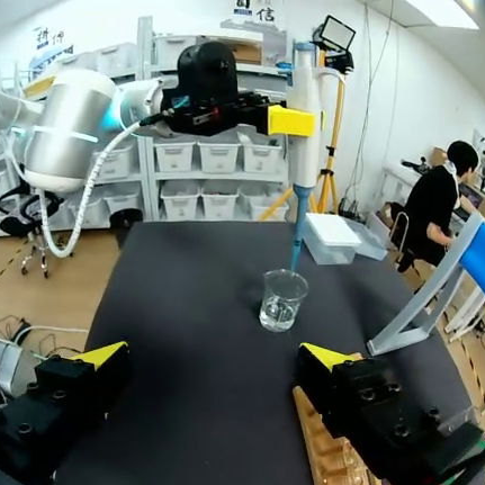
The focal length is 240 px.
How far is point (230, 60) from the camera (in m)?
0.195
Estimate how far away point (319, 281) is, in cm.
45.5
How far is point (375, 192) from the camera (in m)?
2.241
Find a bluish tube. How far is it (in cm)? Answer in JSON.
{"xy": [302, 191], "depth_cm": 23.0}
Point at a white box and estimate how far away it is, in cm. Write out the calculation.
Position in the image: (179, 194)
Edges: (163, 200), (197, 200)
Apparent span = 197 − 163 = 34 px
Actual span ≈ 26.6 cm
Depth = focal length × actual span ÷ apparent span = 240 × 26.6 ÷ 34 = 187.8 cm
